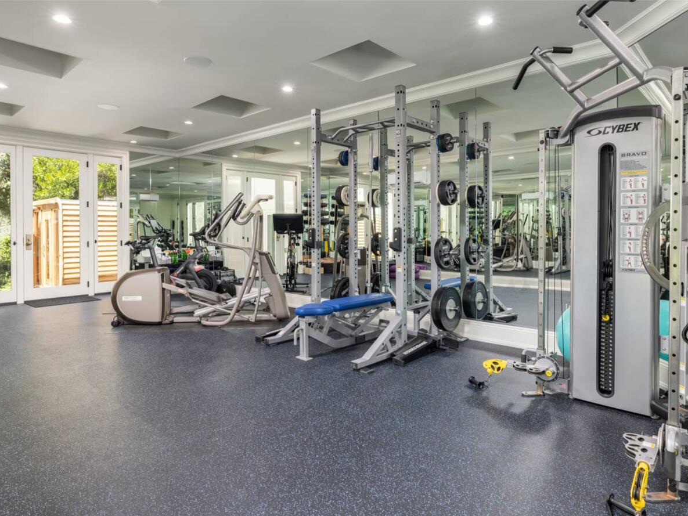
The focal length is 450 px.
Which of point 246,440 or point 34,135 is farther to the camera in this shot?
point 34,135

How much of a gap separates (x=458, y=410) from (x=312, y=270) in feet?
6.99

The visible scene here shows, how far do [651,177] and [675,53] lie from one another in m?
1.27

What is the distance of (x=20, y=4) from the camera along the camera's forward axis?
3.08 metres

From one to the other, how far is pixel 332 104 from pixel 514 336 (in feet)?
11.4

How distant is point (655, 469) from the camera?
2085 mm

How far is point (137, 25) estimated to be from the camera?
11.2 feet

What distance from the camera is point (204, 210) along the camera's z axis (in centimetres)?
798

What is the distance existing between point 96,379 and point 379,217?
5.05 metres

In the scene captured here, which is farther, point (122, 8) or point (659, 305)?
point (122, 8)

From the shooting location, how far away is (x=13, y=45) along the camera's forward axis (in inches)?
165

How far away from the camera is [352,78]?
4.58 meters

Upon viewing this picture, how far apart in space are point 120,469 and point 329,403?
48.4 inches

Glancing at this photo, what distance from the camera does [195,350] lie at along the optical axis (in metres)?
4.13

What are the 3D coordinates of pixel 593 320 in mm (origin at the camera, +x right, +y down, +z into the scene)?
(1509, 376, 2721)

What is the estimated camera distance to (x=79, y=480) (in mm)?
1918

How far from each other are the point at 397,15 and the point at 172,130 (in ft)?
15.5

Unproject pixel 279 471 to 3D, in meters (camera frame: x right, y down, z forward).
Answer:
(-0.29, 0.96, 2.01)

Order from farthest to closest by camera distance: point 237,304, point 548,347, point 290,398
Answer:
point 237,304 → point 548,347 → point 290,398

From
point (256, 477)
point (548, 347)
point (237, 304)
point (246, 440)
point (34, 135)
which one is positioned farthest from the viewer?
point (34, 135)

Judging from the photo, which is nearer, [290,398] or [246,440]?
[246,440]

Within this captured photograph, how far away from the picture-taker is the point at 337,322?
4.35 meters

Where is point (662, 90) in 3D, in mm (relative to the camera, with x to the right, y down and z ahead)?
(2239, -1182, 3173)
